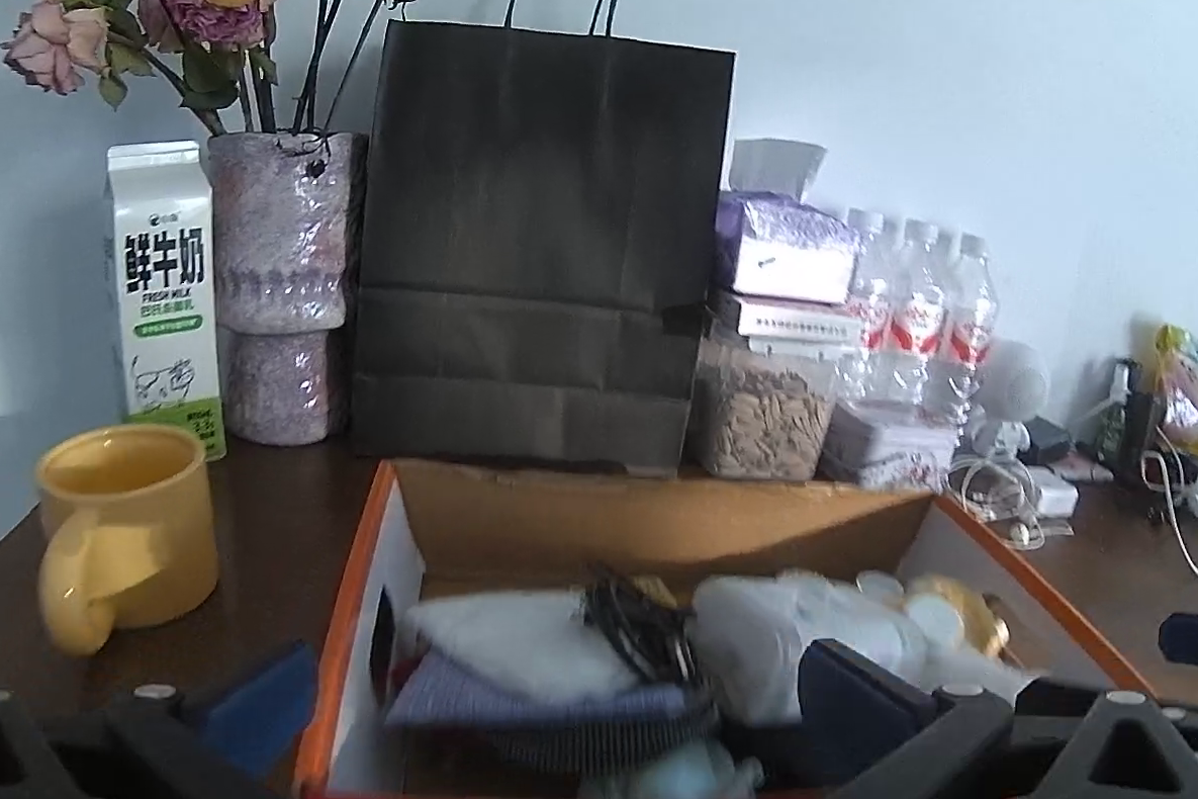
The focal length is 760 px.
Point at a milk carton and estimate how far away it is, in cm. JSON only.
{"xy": [157, 257], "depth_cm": 44.7}
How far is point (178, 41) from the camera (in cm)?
44.9
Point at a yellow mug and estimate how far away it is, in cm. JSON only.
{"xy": [128, 558], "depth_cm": 31.7}
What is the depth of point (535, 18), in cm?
54.9
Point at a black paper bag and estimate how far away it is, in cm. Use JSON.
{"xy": [544, 179], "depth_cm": 51.3}
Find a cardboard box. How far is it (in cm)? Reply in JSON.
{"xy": [438, 531], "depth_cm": 40.1}
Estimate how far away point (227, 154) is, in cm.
46.8
